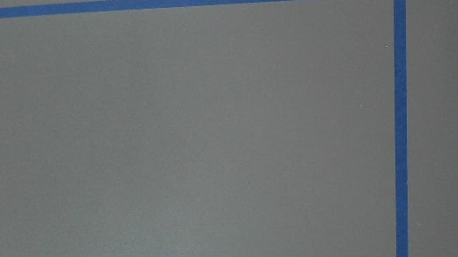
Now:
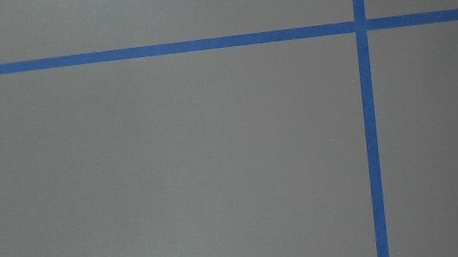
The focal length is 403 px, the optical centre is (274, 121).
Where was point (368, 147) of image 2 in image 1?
[396, 115]
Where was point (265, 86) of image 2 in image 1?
[294, 46]
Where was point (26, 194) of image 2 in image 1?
[45, 140]
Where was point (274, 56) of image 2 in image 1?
[306, 14]
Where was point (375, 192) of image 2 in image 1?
[398, 161]
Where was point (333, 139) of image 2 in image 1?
[360, 105]
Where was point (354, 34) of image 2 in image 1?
out of view
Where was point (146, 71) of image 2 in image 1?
[172, 22]
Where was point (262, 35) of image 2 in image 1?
out of view
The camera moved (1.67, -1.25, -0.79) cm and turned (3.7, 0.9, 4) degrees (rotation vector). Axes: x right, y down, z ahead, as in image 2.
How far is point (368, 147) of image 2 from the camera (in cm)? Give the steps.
Same point in image 1: (396, 115)
Lens distortion: small
With the camera's turn undone = (396, 115) rotated by (-3.7, -0.9, -4) degrees = (389, 133)
Shift in x = 389 - 368 = 21 px
Pixels from centre = 389 - 274 = 115 px
Depth = (focal length * move right - pixels from centre * move ahead) / shift = (403 * 1.67 - 115 * (-0.79)) / 21 = (673.01 - (-90.85)) / 21 = 763.86 / 21 = 36.4 cm
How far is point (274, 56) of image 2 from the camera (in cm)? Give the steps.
Same point in image 1: (306, 14)
Lens distortion: small
With the camera's turn undone = (306, 14) rotated by (-3.7, -0.9, -4) degrees = (293, 40)
Shift in x = 293 - 274 = 19 px
Pixels from centre = 293 - 274 = 19 px
Depth = (focal length * move right - pixels from centre * move ahead) / shift = (403 * 1.67 - 19 * (-0.79)) / 19 = (673.01 - (-15.01)) / 19 = 688.02 / 19 = 36.2 cm
